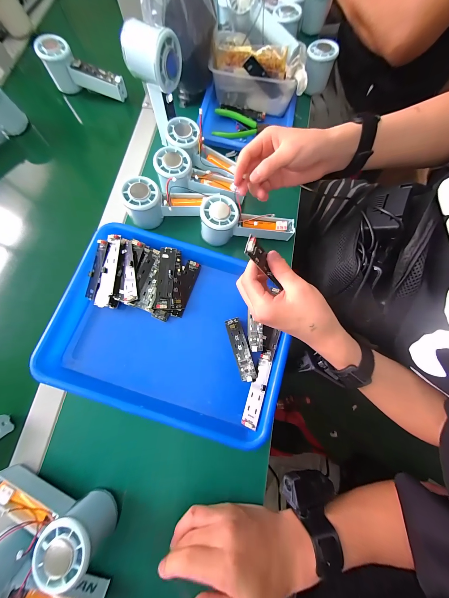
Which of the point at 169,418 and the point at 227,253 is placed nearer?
the point at 169,418

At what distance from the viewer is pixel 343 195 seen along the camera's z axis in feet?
1.361

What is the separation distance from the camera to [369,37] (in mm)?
435

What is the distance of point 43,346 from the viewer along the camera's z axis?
0.282 meters

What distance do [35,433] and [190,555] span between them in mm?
258

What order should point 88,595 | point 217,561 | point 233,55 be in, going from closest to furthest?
point 217,561 → point 88,595 → point 233,55

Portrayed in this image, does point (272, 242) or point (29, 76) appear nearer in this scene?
point (272, 242)

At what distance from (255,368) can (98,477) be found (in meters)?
0.259

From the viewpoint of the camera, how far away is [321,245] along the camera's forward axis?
402mm

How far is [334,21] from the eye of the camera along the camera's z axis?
25.87 inches

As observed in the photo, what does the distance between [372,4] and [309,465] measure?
0.967 m

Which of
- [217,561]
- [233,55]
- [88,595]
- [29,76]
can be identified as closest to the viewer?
[217,561]

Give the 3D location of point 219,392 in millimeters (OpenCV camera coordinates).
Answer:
(-8, 138, 304)

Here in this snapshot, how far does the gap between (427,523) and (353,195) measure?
1.615 feet

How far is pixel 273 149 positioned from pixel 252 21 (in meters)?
0.305

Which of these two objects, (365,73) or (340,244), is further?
(365,73)

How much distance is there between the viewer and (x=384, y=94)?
0.569 meters

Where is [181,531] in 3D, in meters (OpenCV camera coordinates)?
(-0.049, 0.267, 0.236)

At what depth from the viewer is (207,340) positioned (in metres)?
0.341

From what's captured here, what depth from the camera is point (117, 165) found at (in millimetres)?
580

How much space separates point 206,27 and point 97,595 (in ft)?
2.552

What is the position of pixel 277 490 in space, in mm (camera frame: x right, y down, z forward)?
(96, 344, 368)

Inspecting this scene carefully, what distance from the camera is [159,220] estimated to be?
350mm
